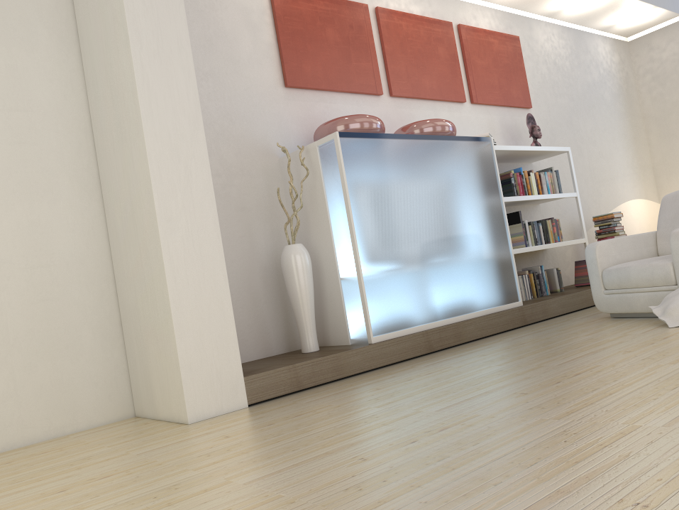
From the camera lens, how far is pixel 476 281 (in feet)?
15.7

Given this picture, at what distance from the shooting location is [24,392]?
3.36 metres

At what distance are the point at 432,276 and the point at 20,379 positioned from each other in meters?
2.67

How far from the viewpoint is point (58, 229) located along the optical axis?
360 centimetres

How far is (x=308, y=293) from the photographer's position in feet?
13.6

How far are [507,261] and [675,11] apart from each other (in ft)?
16.7

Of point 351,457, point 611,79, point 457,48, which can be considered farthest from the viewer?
point 611,79

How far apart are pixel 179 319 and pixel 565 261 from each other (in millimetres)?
4893

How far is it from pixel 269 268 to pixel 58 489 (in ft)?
7.68

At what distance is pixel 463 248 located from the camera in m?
4.74

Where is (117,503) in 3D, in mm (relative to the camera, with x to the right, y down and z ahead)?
(-703, 785, 1983)

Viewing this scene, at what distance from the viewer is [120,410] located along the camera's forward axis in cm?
367

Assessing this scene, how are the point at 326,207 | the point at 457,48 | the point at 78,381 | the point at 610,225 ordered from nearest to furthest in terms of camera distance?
the point at 78,381
the point at 326,207
the point at 457,48
the point at 610,225

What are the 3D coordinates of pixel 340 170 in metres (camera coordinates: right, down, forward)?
(0.00, -0.55, 4.11)

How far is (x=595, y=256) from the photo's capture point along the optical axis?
4.68 m

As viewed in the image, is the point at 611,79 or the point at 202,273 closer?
the point at 202,273

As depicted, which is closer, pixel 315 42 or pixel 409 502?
pixel 409 502

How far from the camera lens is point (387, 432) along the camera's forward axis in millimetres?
2327

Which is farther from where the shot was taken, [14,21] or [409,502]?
[14,21]

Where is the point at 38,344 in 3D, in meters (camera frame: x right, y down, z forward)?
(-1.65, 0.49, 3.44)

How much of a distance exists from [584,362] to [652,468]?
1590mm

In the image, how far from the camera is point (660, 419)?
1.92 metres

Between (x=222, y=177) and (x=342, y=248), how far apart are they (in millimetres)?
960
